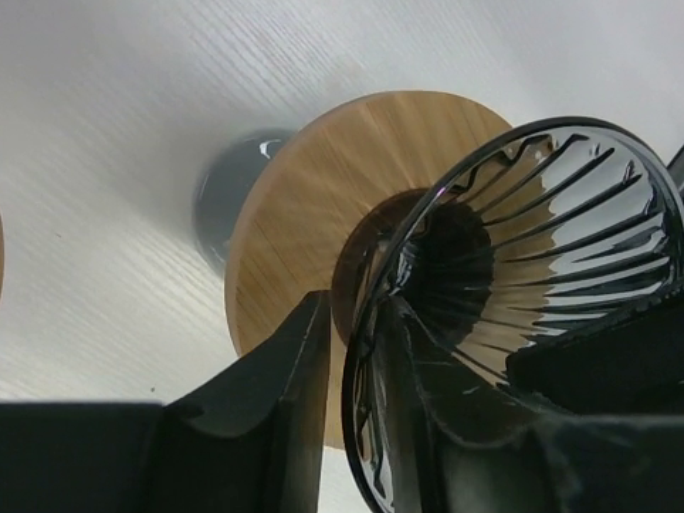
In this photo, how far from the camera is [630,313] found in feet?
0.492

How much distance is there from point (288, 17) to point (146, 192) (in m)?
0.113

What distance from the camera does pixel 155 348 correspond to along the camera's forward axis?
11.50 inches

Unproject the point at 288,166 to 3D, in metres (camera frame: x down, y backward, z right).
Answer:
(-0.024, -0.151, -0.015)

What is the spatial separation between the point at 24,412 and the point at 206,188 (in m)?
0.256

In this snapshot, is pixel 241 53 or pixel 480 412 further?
pixel 241 53

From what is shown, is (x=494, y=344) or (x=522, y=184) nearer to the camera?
(x=522, y=184)

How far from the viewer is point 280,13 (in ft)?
0.902

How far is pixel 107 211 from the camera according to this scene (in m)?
0.264

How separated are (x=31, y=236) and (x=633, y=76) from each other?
404 mm

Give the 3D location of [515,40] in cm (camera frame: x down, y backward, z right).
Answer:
(-13.6, -34.3, 11.0)

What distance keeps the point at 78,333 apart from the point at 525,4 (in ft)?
1.048

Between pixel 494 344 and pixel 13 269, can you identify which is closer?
pixel 494 344

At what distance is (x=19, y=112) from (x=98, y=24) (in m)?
0.052

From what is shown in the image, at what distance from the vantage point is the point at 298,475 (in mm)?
94

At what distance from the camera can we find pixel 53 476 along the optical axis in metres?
0.032

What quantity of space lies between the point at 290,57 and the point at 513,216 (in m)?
0.164

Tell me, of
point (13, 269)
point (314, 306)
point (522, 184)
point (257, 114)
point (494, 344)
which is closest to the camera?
point (314, 306)

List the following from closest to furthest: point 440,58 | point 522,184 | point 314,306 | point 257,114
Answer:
point 314,306 → point 522,184 → point 257,114 → point 440,58

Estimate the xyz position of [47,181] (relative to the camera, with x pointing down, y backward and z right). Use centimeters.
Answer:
(-3.4, -24.9, -13.3)

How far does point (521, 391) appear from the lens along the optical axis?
159 millimetres

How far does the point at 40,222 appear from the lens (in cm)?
25.3

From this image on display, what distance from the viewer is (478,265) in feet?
0.602
